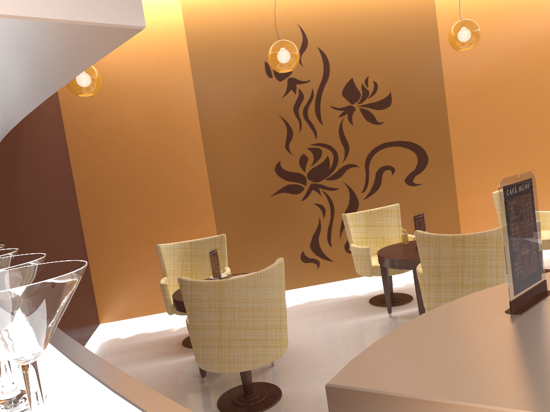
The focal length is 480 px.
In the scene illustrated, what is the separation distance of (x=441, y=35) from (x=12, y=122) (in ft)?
19.9

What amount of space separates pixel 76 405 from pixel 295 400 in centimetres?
303

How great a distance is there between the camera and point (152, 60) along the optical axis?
550 centimetres

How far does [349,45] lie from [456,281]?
348cm

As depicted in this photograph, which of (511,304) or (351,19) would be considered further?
(351,19)

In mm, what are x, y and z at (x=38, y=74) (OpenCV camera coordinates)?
(-275, -152, 553)

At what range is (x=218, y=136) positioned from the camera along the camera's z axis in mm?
5662

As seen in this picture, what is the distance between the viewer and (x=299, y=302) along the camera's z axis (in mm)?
5643

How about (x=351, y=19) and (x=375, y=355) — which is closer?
(x=375, y=355)

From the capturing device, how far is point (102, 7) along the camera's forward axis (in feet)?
1.38

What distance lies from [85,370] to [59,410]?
110mm

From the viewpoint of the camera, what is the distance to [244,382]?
343cm

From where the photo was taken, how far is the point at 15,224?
3.47 m

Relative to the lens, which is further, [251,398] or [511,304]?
[251,398]

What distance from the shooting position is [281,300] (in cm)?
324

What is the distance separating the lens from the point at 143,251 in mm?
5628

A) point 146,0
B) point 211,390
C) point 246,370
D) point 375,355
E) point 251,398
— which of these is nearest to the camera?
point 375,355

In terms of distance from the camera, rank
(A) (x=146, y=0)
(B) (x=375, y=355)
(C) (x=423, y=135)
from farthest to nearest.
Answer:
(C) (x=423, y=135), (A) (x=146, y=0), (B) (x=375, y=355)

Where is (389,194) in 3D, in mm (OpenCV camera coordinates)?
(1445, -146, 6003)

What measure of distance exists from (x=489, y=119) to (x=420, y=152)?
102 centimetres

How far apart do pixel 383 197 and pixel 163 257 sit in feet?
9.21

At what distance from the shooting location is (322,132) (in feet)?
19.1

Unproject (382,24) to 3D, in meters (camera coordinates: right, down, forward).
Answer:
(1.32, -2.23, 5.85)
